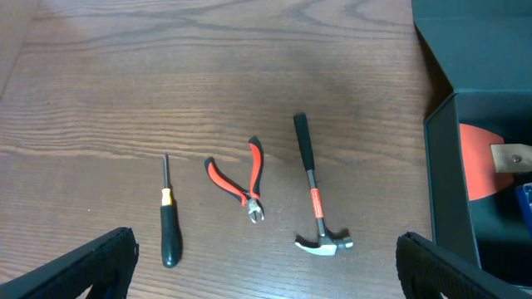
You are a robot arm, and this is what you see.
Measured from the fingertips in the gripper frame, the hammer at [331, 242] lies 74 millimeters right, 161 millimeters down and 162 millimeters forward.
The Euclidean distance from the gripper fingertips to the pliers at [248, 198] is 256 millimeters.
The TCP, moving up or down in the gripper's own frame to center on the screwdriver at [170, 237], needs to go 179 millimeters down.
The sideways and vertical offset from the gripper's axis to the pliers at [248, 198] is 25 millimeters left and 137 millimeters down.
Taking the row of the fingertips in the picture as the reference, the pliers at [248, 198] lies above it.
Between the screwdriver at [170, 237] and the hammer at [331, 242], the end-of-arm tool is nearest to the hammer.
